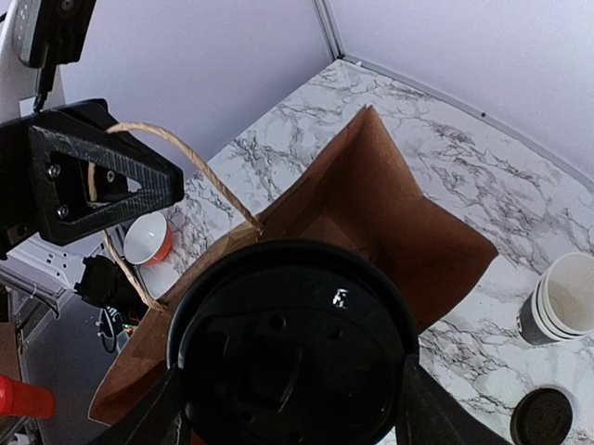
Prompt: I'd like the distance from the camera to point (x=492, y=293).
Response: It's roughly 382 millimetres from the lens.

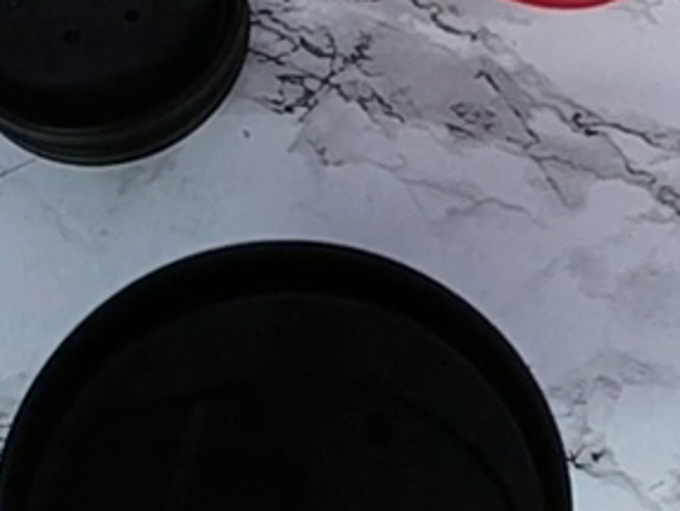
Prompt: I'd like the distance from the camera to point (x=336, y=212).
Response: It's roughly 235 millimetres from the lens.

